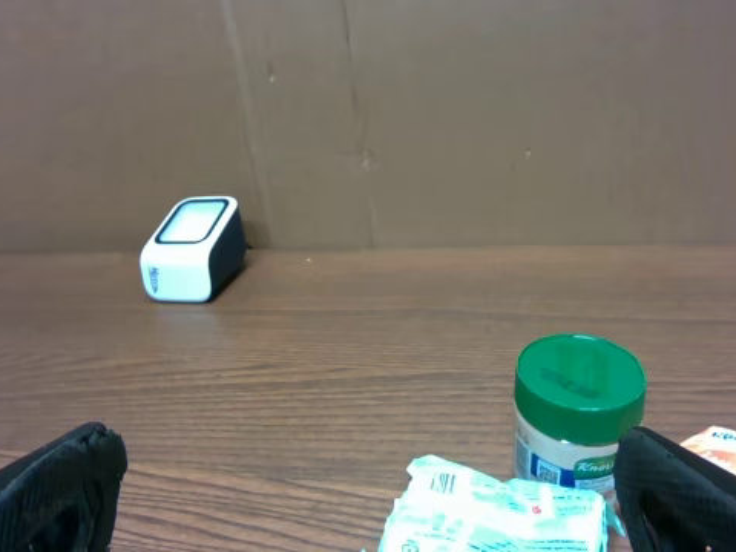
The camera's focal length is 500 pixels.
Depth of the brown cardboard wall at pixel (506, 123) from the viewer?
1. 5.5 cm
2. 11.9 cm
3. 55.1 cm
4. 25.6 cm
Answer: 3.
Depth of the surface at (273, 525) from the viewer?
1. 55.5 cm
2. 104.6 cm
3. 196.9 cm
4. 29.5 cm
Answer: 4.
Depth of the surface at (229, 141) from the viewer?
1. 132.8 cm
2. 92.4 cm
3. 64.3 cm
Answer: 3.
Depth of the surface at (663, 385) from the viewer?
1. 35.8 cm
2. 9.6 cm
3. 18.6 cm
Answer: 1.
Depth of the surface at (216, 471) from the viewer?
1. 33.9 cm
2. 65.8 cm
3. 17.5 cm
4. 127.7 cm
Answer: 1.
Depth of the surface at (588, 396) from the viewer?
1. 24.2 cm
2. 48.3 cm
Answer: 1.
